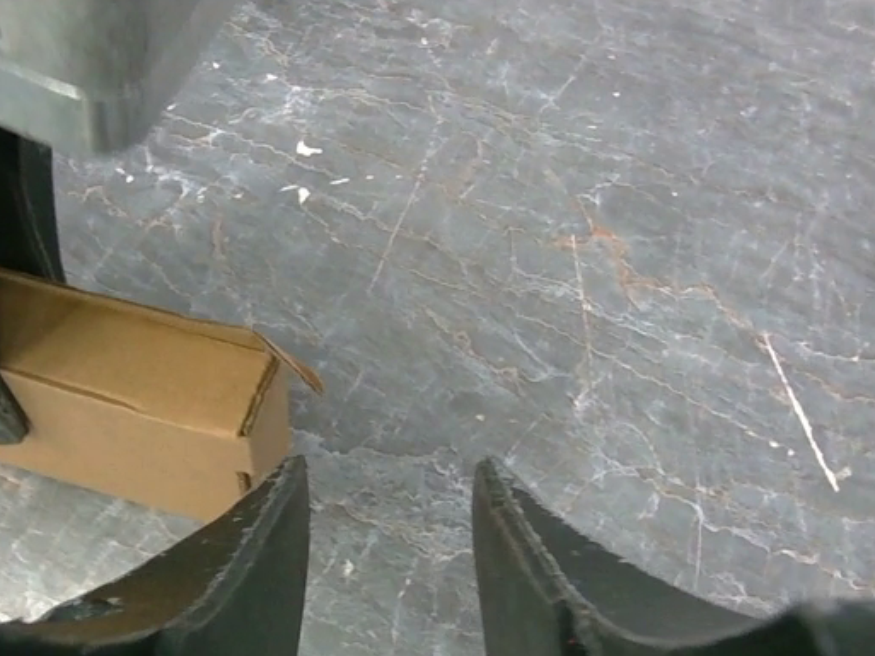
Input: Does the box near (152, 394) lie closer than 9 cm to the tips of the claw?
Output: yes
